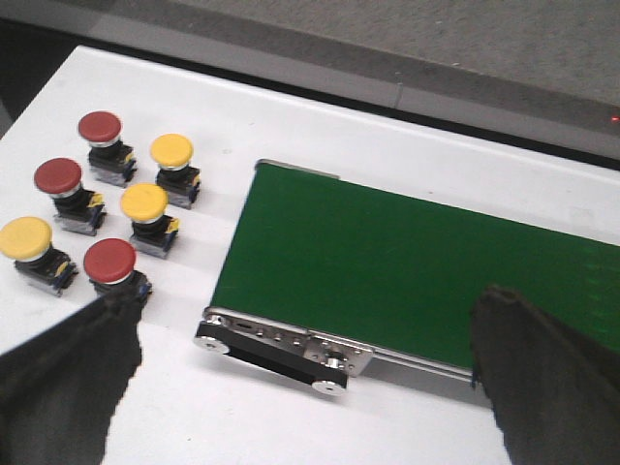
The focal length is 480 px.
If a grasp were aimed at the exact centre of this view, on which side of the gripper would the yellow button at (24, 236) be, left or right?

left

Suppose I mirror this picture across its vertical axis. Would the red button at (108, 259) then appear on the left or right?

right

